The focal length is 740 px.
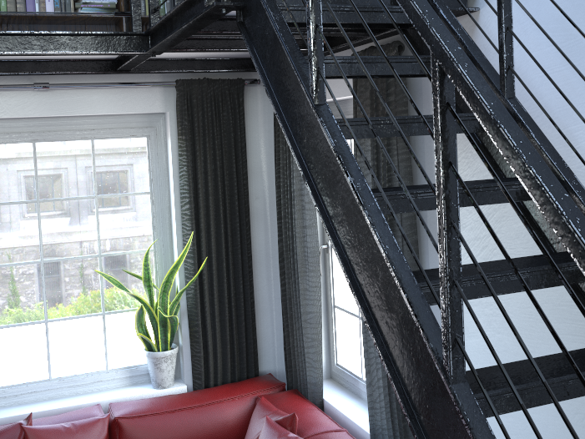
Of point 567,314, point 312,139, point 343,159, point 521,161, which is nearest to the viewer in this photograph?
point 521,161

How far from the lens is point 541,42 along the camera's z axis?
2.26 m

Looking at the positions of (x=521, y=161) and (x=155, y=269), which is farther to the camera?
(x=155, y=269)

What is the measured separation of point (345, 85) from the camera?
140 inches

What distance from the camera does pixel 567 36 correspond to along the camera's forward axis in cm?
215

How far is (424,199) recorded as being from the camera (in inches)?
68.2

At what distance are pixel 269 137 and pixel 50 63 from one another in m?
1.33

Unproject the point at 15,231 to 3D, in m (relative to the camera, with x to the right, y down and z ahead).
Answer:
(-1.55, 0.07, 4.15)

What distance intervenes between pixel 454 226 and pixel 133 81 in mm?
3209

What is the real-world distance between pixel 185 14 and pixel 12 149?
1906 mm

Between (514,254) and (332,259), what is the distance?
5.92 feet

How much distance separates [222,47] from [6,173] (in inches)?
60.7

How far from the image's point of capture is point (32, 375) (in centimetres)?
425

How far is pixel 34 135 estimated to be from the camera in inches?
162

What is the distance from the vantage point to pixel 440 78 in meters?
1.27

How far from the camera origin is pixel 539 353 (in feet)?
7.94

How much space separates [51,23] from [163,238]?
138 centimetres

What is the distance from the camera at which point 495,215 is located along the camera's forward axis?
8.40 feet

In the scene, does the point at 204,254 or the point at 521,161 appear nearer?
the point at 521,161

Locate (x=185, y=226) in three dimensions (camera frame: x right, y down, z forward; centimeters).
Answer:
(-62, 4, 427)

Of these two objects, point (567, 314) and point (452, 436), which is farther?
point (567, 314)

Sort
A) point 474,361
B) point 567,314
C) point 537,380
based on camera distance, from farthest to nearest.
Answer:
point 474,361 → point 567,314 → point 537,380

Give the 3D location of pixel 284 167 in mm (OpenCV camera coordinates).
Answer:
(-41, -289, 4076)
